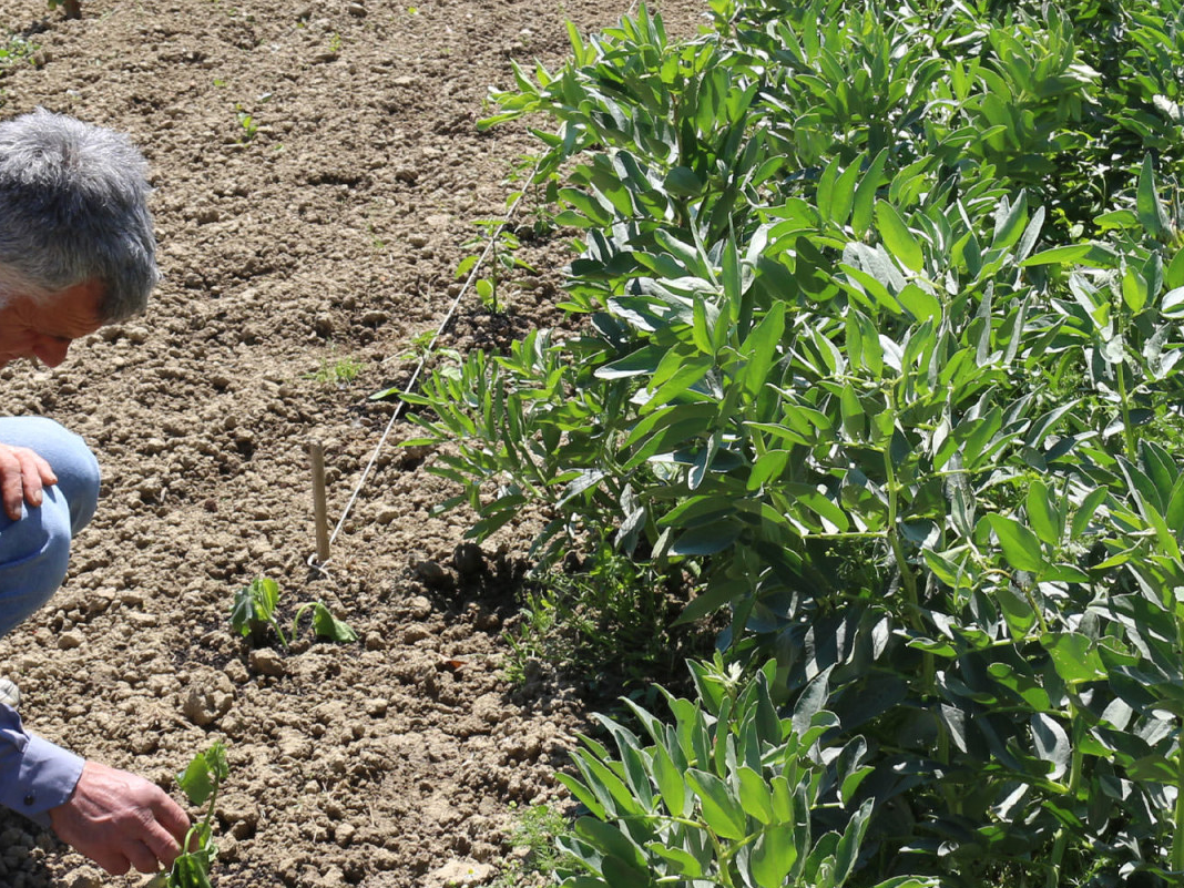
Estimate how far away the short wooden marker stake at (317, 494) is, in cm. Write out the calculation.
Edges: (315, 440), (324, 561)
True size ≈ 25.7 cm
Apparent size = √((324 − 315)² + (561 − 440)²) = 121 px
Focal length ≈ 1560 px
Depth = focal length × true size ÷ apparent size = 1560 × 25.7 ÷ 121 = 331.3 cm
